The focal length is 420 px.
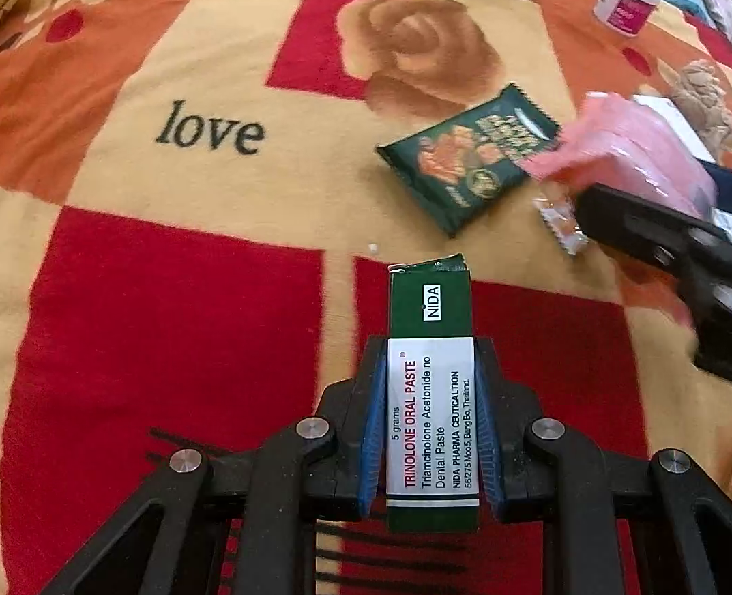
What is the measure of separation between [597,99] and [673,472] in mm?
134

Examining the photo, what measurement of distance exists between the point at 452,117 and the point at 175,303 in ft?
0.477

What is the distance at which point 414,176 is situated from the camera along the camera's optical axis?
0.545ft

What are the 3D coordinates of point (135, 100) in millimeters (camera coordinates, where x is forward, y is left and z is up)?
(178, 125, 96)

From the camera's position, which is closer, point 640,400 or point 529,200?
point 640,400

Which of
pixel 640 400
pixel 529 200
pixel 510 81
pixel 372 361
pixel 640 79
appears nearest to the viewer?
pixel 372 361

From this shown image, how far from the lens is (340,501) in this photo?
0.072m

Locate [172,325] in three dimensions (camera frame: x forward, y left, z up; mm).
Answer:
(144, 72, -12)

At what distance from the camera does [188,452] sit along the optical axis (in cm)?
7.7

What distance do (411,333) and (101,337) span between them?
0.386 feet

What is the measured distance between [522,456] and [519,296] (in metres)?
0.099

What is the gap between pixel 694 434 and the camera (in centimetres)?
14.4

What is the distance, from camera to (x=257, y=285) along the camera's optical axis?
153 mm

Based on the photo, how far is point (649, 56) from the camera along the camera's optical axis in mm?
257

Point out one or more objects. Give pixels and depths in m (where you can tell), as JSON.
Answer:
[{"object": "pink packet", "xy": [625, 144], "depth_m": 0.110}, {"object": "small candy wrapper", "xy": [561, 220]}, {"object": "patterned blanket", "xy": [160, 248], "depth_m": 0.154}, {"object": "pink label", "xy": [631, 13], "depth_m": 0.244}, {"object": "green snack packet", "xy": [474, 160], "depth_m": 0.173}]

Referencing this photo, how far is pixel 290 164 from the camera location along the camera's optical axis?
17.5 centimetres

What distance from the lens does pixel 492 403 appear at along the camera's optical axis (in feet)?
0.291

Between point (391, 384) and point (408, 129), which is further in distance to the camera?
point (408, 129)
